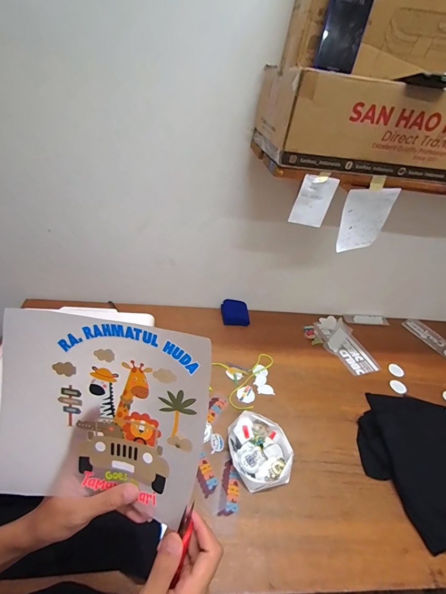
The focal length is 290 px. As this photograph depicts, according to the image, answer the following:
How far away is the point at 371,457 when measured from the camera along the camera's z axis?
0.851 meters

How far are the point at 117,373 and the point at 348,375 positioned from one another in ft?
3.412

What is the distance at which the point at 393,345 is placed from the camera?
1.292m

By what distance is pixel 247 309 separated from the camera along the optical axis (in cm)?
128.2

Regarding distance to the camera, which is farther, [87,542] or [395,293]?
[395,293]

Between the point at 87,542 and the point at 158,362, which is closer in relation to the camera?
the point at 158,362

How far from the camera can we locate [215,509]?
0.690m

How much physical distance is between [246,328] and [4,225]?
102.5 cm

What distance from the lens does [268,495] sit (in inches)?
29.19

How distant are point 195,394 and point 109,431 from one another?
0.340ft

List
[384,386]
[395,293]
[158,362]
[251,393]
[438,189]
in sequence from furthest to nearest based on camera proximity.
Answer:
[395,293] → [384,386] → [251,393] → [438,189] → [158,362]

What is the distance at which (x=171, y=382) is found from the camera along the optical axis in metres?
0.267

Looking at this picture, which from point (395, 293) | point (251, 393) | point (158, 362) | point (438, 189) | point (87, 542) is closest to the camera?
point (158, 362)

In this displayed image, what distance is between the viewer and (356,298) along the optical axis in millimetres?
1318

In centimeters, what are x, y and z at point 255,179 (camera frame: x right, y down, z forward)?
(10.2, -37.9, 101.4)

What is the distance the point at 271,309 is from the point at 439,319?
83.8 cm

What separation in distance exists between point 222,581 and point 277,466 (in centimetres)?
28.1

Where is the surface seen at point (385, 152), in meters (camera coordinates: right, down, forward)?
(0.331, -0.291, 0.654)

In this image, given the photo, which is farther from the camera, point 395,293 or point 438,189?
point 395,293

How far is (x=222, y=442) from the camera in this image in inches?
32.16

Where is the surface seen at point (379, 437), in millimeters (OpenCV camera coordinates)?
(462, 425, 879)

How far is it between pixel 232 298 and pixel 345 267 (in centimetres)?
46.7

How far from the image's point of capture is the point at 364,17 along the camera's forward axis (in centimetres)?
59.6
